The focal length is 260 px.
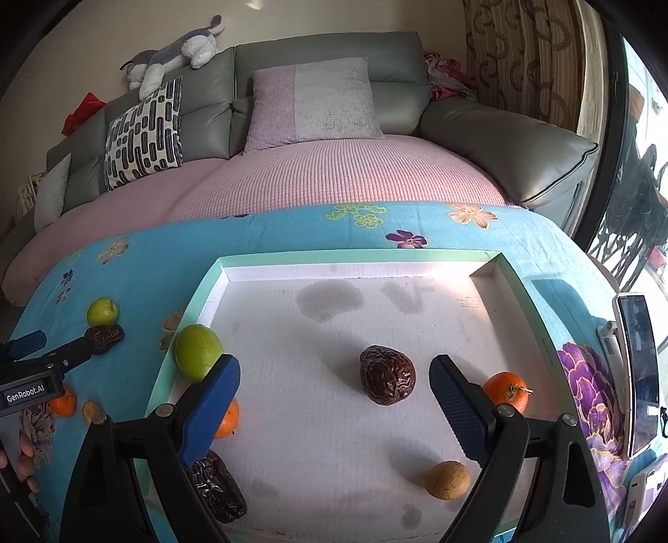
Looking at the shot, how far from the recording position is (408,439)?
0.14 metres

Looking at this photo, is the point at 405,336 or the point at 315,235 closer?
the point at 405,336

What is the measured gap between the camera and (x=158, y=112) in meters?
0.60

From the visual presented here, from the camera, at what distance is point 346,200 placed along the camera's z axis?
39.8 centimetres

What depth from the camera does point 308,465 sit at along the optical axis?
0.13m

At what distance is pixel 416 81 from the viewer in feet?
2.38

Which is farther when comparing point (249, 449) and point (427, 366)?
point (427, 366)

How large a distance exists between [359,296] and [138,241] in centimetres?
39.1

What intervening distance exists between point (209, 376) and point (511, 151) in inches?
24.71

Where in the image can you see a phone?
(637, 372)

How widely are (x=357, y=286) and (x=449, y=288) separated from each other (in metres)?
0.09

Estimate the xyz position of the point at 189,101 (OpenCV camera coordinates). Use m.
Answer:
(-0.584, -0.758, 0.712)

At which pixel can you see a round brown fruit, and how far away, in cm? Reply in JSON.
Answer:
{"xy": [448, 479], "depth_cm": 9.8}

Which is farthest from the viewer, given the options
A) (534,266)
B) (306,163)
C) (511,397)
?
(306,163)

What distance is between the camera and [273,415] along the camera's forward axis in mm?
155

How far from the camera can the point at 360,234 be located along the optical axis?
0.30m

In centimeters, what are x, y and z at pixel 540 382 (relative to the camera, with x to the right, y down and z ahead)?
(16.5, 7.5, 14.2)

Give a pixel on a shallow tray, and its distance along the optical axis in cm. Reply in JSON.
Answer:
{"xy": [418, 256], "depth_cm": 22.9}

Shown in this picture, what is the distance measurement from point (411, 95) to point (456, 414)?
1.01 m

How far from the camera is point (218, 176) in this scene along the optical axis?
53.5cm

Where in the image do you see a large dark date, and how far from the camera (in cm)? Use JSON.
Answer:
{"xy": [387, 374], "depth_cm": 14.1}
